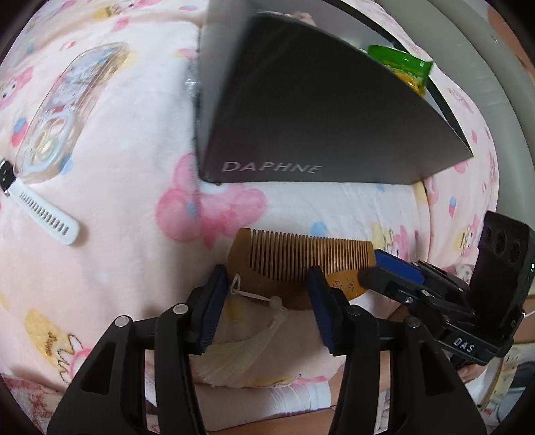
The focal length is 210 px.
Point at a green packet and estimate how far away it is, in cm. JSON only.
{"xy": [398, 65], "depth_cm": 18.4}
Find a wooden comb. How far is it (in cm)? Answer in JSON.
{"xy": [272, 263], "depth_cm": 12.6}
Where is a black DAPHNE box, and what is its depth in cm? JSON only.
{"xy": [294, 103], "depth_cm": 7.5}
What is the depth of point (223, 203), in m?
0.134
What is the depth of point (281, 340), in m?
0.127
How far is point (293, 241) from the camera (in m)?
0.134
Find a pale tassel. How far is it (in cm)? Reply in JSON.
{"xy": [223, 364], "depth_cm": 10.7}
